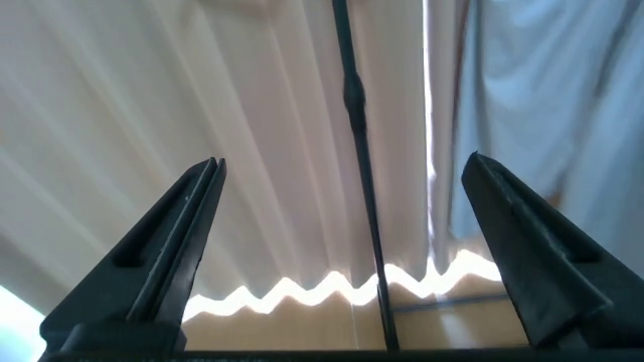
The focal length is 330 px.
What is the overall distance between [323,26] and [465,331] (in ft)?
2.944

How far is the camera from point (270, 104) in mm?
686

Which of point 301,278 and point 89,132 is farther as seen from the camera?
point 301,278

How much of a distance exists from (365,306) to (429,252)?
0.903 feet

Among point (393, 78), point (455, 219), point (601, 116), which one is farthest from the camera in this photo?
point (455, 219)

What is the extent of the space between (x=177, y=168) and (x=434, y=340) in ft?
2.786

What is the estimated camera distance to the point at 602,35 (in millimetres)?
437

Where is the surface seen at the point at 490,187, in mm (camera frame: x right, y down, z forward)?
(57, 3, 110)

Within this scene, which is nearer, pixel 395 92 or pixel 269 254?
pixel 395 92

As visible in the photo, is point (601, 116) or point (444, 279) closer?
point (601, 116)

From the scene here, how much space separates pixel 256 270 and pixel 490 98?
0.846 m

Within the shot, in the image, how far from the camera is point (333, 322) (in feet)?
3.480

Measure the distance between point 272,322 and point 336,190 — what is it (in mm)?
568

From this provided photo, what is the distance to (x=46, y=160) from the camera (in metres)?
0.794

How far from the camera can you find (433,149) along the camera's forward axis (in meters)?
0.740

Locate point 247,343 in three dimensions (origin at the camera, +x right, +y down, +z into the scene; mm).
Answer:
(-241, 544, 1079)

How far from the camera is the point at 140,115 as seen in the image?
27.21 inches

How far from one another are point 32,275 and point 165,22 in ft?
3.369

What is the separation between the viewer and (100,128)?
72.8 centimetres

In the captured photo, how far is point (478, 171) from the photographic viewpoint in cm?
11.8

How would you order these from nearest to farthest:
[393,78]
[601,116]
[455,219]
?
1. [601,116]
2. [393,78]
3. [455,219]

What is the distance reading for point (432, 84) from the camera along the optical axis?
2.099ft

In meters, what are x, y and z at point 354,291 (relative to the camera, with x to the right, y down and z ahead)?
(0.119, 0.381, 1.117)
